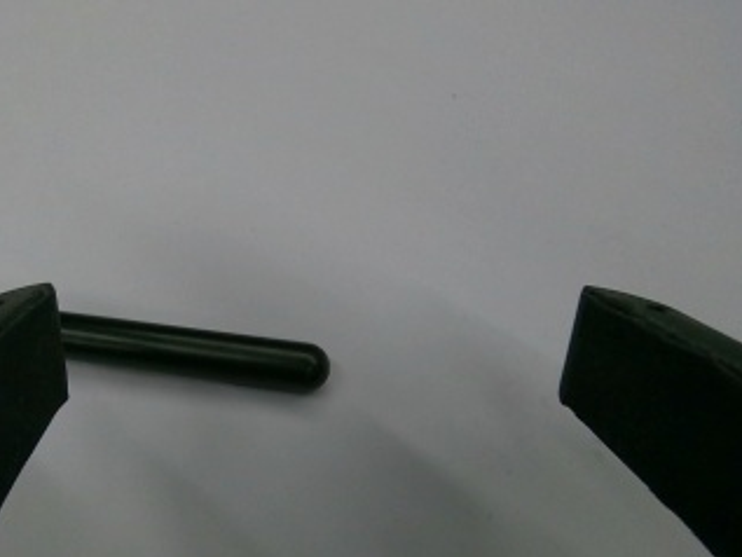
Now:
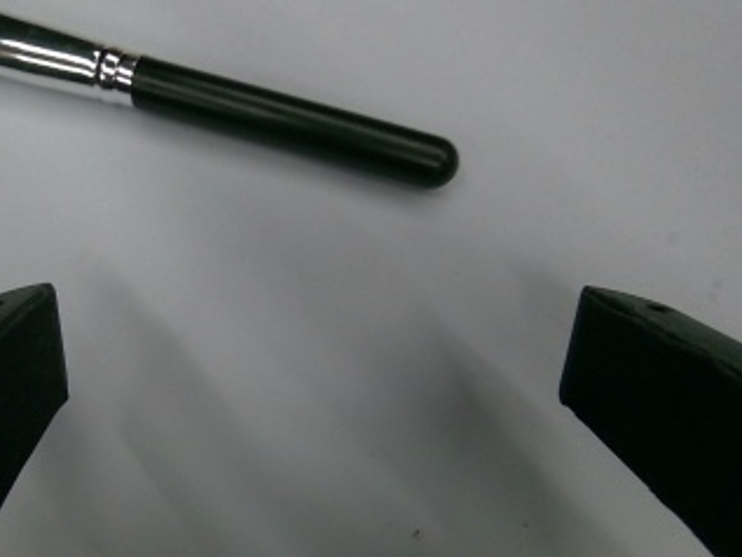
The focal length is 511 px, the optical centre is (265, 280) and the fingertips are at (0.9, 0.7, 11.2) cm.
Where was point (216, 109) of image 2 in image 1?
[103, 346]
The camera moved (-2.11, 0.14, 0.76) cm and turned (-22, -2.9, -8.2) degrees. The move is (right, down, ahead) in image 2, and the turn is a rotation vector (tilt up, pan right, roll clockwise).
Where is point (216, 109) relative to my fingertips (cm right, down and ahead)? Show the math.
Same point in image 1: (103, 346)
Lens distortion: small
Corrected for the turn = (103, 346) rotated by (22, 2.9, 8.2) degrees = (133, 125)
Parallax in x = 133 − 216 = -83 px
Pixels from centre = 133 − 265 = -132 px
Depth = (focal length × move right − pixels from centre × move ahead) ÷ parallax = (511 × (-2.11) − (-132) × 0.76) ÷ (-83) = (-1078.21 − (-100.32)) ÷ (-83) = -977.89 ÷ (-83) = 11.8 cm
Right of the camera = (x − centre x) × depth ÷ focal length = (216 − 265) × 11.8 ÷ 511 = -1.1 cm
Down from the camera = (y − centre y) × depth ÷ focal length = (109 − 280) × 11.8 ÷ 511 = -3.9 cm
From the fingertips = (right, down, depth) − fingertips = (-1.1, -3.9, 11.8) − (0.9, 0.7, 11.2) = (-2.0, -4.6, 0.6) cm
Between the fingers? no
